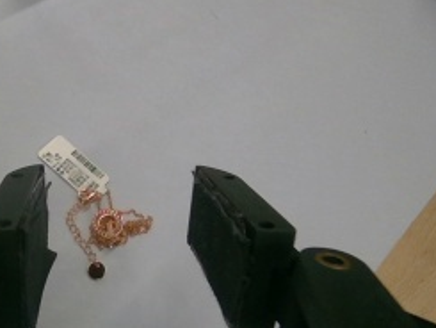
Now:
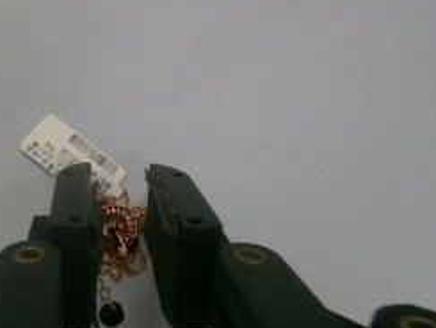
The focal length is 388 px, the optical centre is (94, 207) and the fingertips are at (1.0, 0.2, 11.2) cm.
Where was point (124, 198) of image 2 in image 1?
[108, 195]
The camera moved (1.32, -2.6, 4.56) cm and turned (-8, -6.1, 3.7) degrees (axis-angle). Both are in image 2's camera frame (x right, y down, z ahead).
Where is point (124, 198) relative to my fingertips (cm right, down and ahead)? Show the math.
In image 1: (108, 195)
Lens distortion: small
Corrected for the turn = (108, 195) rotated by (8, 6.1, -3.7) degrees = (148, 138)
Shift in y = 138 − 198 = -60 px
Pixels from centre = 138 − 207 = -69 px
Depth = (focal length × move down − pixels from centre × move ahead) ÷ shift = (388 × (-2.6) − (-69) × 4.56) ÷ (-60) = (-1008.8 − (-314.64)) ÷ (-60) = -694.16 ÷ (-60) = 11.6 cm
Right of the camera = (x − centre x) × depth ÷ focal length = (124 − 94) × 11.6 ÷ 388 = 0.9 cm
Down from the camera = (y − centre y) × depth ÷ focal length = (198 − 207) × 11.6 ÷ 388 = -0.3 cm
From the fingertips = (right, down, depth) − fingertips = (0.9, -0.3, 11.6) − (1.0, 0.2, 11.2) = (-0.1, -0.5, 0.4) cm
Between the fingers? maybe
